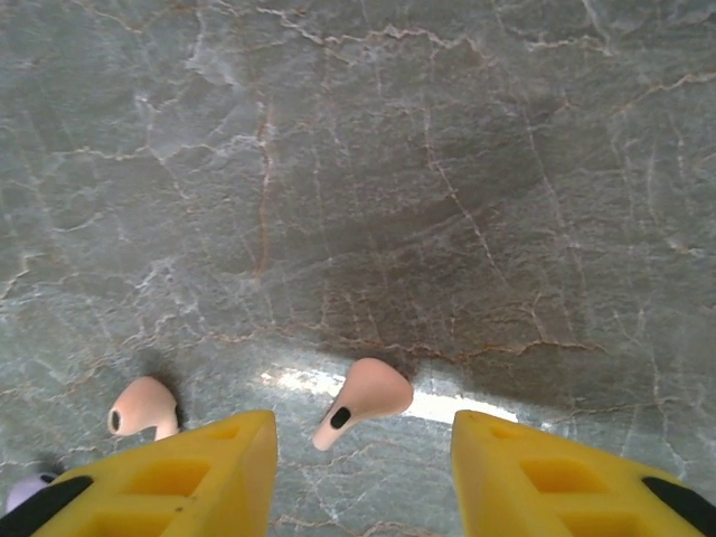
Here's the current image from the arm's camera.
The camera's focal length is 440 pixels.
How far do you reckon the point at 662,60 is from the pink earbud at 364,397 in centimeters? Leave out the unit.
9.0
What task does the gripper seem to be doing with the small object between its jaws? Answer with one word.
Grasping
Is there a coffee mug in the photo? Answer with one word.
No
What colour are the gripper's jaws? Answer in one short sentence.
The gripper's jaws are yellow.
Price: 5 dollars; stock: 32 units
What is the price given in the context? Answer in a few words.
5 dollars
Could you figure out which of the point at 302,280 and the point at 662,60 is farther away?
point at 302,280
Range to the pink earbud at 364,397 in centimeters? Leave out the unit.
9.9
